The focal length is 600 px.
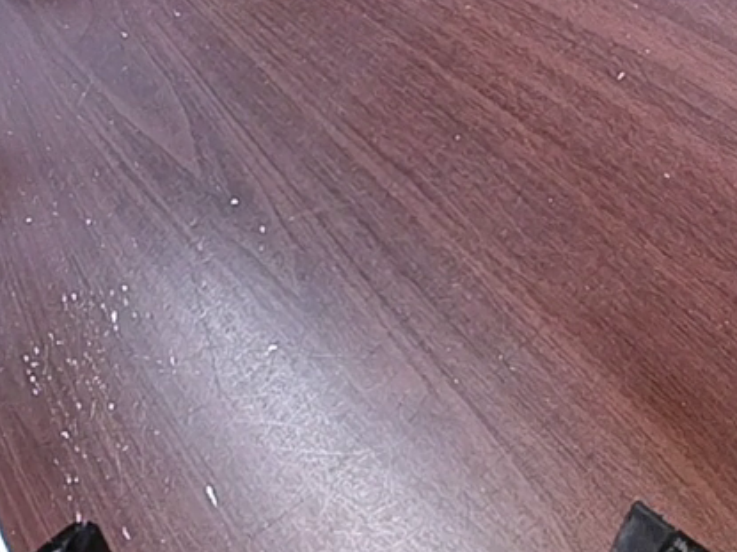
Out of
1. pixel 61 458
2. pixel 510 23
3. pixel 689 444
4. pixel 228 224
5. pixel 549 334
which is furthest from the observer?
pixel 61 458

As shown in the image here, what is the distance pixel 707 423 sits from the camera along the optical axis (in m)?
0.153

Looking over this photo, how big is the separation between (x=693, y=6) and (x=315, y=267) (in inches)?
6.58

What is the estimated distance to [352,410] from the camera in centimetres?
20.9

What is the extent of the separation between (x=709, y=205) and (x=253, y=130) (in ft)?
0.604

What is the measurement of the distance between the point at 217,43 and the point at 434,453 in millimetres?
215

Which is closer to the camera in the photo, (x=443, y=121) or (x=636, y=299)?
(x=636, y=299)

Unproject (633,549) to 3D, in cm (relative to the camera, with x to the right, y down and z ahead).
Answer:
(4.7, 4.9, 9.3)

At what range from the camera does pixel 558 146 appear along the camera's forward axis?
0.188 m

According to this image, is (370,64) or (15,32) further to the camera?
(15,32)

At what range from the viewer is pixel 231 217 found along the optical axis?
0.251 meters

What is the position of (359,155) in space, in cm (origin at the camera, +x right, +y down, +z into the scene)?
(-0.3, -4.6, 22.5)

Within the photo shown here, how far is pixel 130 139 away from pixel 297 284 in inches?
5.59

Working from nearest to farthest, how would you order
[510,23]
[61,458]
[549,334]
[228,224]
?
[549,334] → [510,23] → [228,224] → [61,458]

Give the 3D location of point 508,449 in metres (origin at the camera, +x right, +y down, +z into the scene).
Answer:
(0.044, 0.055, 0.181)

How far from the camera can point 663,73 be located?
0.568ft

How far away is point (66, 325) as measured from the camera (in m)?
0.300

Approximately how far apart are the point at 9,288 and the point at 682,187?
0.372 metres

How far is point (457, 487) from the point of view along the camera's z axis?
0.187 metres

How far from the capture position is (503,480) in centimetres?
18.0

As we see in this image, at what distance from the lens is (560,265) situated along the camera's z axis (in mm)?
182

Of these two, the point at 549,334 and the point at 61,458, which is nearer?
the point at 549,334

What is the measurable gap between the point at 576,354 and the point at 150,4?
300mm
